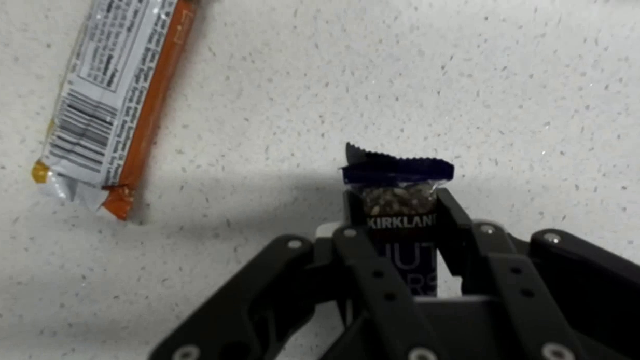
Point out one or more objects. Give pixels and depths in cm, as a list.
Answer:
- wrapped nut bar [401, 225]: 15.1 cm
- desk [283, 95]: 19.4 cm

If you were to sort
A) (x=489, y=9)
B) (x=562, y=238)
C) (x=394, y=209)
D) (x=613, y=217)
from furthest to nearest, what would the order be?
(x=613, y=217), (x=489, y=9), (x=394, y=209), (x=562, y=238)

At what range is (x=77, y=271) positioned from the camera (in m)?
0.214

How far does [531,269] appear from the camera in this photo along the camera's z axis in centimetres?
9.6

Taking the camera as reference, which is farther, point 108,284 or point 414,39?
point 108,284

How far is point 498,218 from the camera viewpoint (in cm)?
21.4

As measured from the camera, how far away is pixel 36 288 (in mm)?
215

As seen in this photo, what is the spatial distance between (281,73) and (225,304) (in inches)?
5.07

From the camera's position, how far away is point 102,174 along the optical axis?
17.7cm

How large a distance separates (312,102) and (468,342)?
0.141 meters

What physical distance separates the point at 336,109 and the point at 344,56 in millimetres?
27

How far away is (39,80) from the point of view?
189 mm

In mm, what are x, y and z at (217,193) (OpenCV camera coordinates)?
(-55, 7, 205)

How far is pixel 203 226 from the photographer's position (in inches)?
8.25

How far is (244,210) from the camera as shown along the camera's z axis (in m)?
0.208

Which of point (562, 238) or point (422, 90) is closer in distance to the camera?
point (562, 238)

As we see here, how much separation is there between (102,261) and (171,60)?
0.120 metres

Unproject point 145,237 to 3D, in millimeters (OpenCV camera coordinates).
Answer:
(-95, 32, 210)
